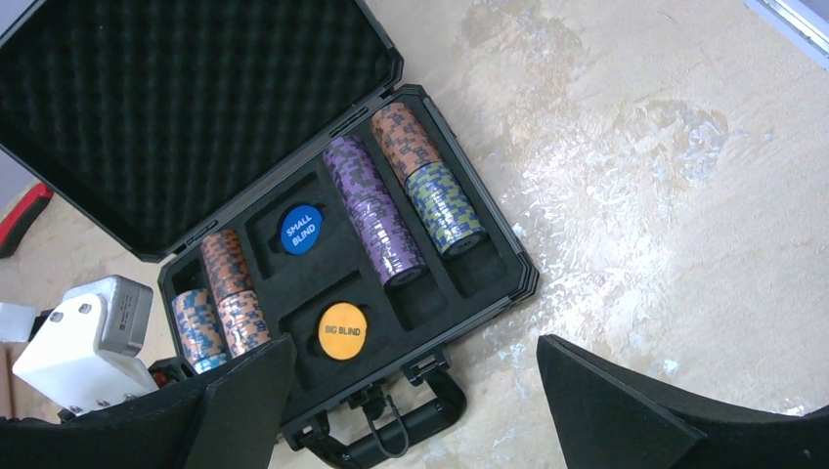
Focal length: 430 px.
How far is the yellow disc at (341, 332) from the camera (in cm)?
36.2
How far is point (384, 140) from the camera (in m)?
0.353
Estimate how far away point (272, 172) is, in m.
0.403
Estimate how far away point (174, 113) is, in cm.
38.8
